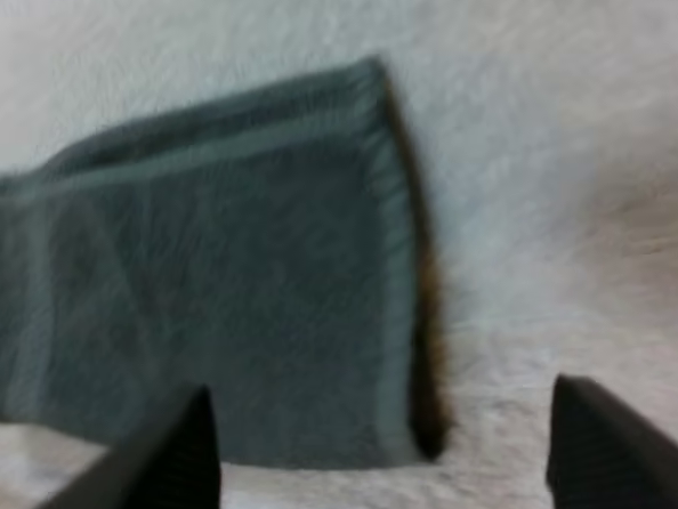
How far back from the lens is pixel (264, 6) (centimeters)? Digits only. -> 28
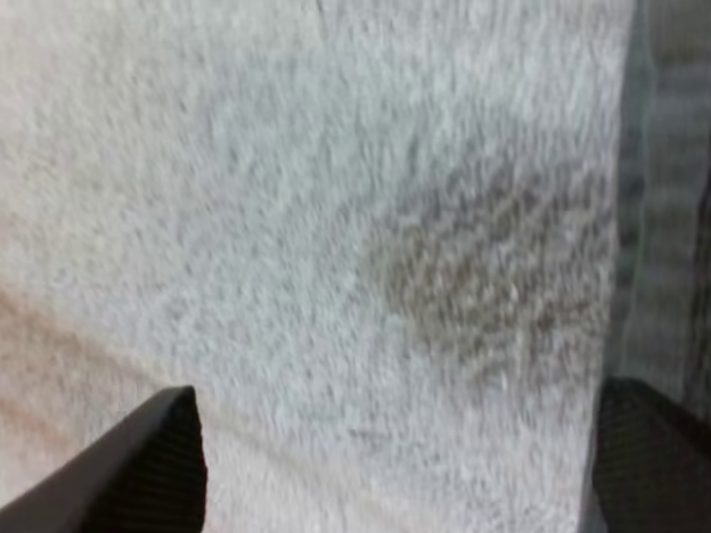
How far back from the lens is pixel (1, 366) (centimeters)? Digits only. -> 29
